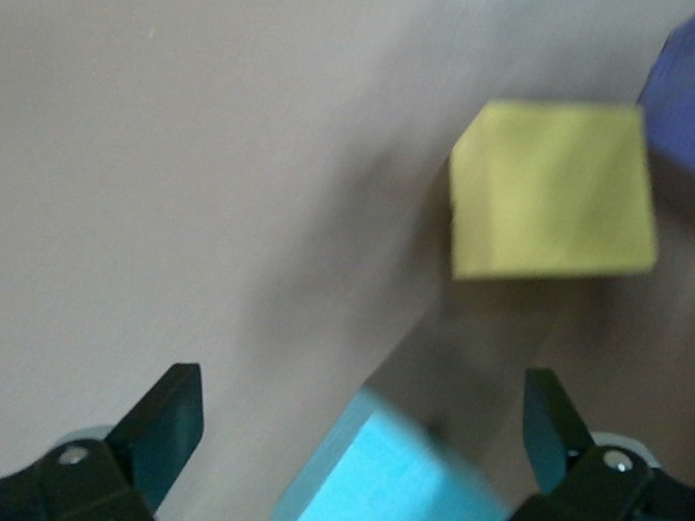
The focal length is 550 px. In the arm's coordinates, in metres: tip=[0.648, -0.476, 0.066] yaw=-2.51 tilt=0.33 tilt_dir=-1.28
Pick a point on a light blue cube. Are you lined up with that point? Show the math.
Light blue cube: pixel (387, 475)
Going straight down, the gripper lands at: (356, 372)
Offset right in the image ≈ 0.008 m
Offset up in the image ≈ -0.027 m
Image right, in the arm's axes = (cos(yaw), sin(yaw)) = (cos(-2.51), sin(-2.51)) = (-0.807, -0.590)
Image up, in the arm's axes = (-sin(yaw), cos(yaw)) = (0.590, -0.807)
Move = offset right × image right + offset up × image up = 0.008 × (-0.807, -0.590) + (-0.027) × (0.590, -0.807) = (-0.022, 0.017) m
Goal = tip + move = (0.648, -0.476) + (-0.022, 0.017) = (0.626, -0.459) m
Length of the move = √((-0.022)² + 0.017²) = 0.028 m
Lined up (within 0.02 m)? 0.028 ≥ 0.02, so no
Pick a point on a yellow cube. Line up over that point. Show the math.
Yellow cube: pixel (553, 188)
Going straight down, the gripper lands at: (356, 372)
Offset right in the image ≈ 0.068 m
Offset up in the image ≈ 0.066 m
Image right, in the arm's axes = (cos(yaw), sin(yaw)) = (cos(-2.51), sin(-2.51)) = (-0.807, -0.590)
Image up, in the arm's axes = (-sin(yaw), cos(yaw)) = (0.590, -0.807)
Move = offset right × image right + offset up × image up = 0.068 × (-0.807, -0.590) + 0.066 × (0.590, -0.807) = (-0.016, -0.093) m
Goal = tip + move = (0.648, -0.476) + (-0.016, -0.093) = (0.632, -0.569) m
Length of the move = √((-0.016)² + (-0.093)²) = 0.094 m
Lined up before the move (within 0.02 m)? 0.094 ≥ 0.02, so no
